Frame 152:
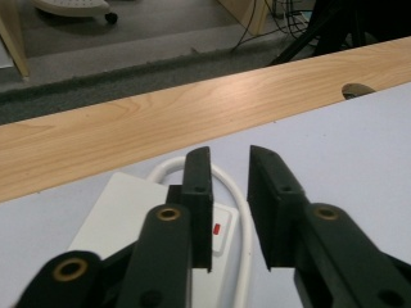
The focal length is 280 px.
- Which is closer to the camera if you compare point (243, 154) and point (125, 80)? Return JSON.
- {"estimate": "point (243, 154)"}
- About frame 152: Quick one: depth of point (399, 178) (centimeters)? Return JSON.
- {"estimate_cm": 23.5}
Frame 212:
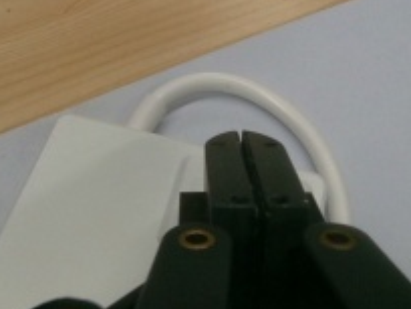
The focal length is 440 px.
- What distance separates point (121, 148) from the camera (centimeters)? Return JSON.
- {"estimate_cm": 13.2}
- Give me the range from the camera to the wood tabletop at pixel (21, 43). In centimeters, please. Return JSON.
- {"estimate_cm": 20.9}
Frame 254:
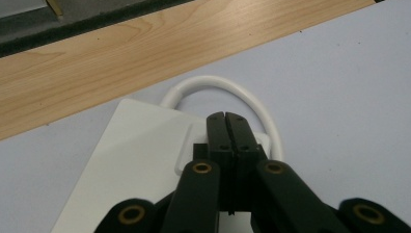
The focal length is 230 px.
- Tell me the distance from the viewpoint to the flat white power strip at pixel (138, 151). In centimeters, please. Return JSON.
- {"estimate_cm": 11.2}
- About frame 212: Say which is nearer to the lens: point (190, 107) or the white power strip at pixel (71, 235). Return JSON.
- {"estimate": "white power strip at pixel (71, 235)"}
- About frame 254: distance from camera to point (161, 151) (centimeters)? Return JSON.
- {"estimate_cm": 11.2}
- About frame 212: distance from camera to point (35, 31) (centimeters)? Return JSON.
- {"estimate_cm": 21.3}
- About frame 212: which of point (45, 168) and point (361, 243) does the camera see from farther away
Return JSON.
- {"estimate": "point (45, 168)"}
